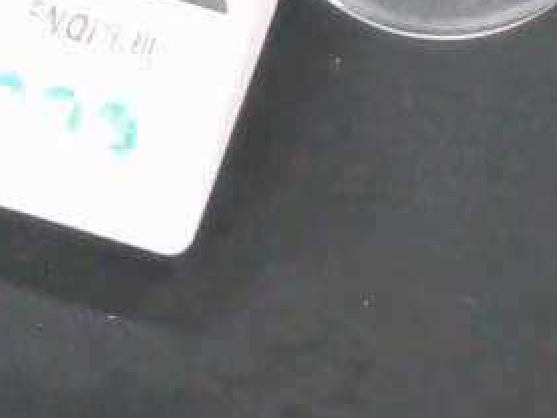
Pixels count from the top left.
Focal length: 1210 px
What's the as-the-crow-flies distance from the spot at <424, 349> to the spot at <120, 118>, in inches? Leave out the unit.
4.2
How far away from the viewer does the spot at <528, 72> sit, in inches? Leave out the unit.
15.7
The spot at <528, 72> to the spot at <410, 263>, how far, in inches? Leave out the unit.
3.2
For the log: distance between the spot at <470, 319> and the spot at <66, 325>, in inches? Leave out the unit.
4.6
Depth reading at the spot at <470, 319>, in inches? Leave out the unit.
13.9
